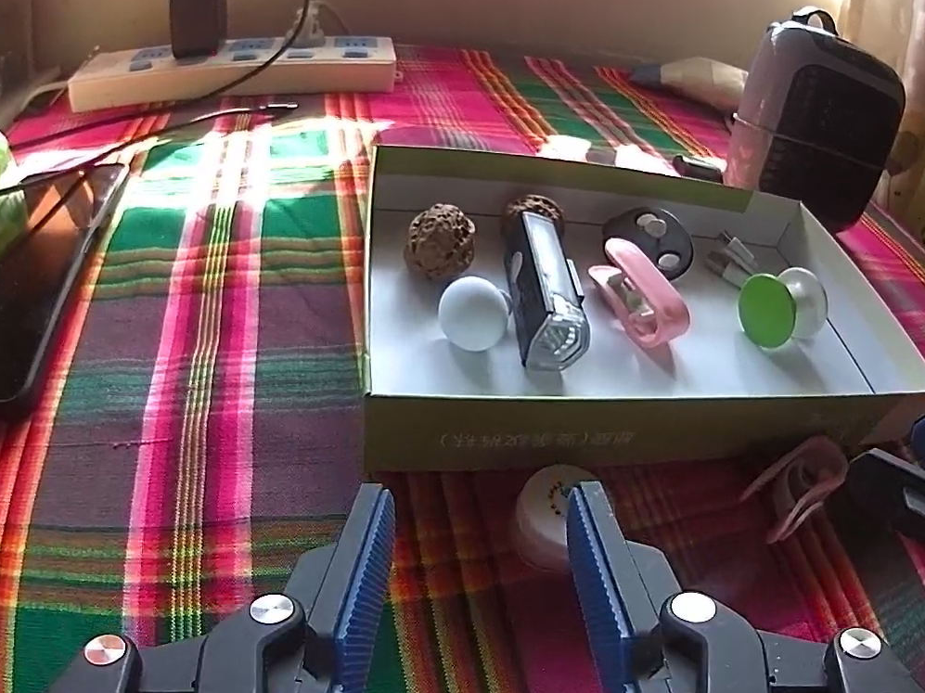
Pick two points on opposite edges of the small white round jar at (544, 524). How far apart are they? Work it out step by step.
True size ≈ 2.9 cm
Edges: (533, 565), (562, 465)
Apparent size = √((562 − 533)² + (565 − 465)²) = 104 px
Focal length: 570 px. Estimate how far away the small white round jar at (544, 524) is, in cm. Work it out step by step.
Distance = focal length × true size ÷ apparent size = 570 × 2.9 ÷ 104 = 15.9 cm
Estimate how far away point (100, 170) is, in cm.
24.3
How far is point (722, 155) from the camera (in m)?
0.415
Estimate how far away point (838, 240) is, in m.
0.351
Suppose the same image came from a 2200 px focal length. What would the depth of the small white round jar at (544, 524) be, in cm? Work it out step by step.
Distance = focal length × true size ÷ apparent size = 2200 × 2.9 ÷ 104 = 61.3 cm
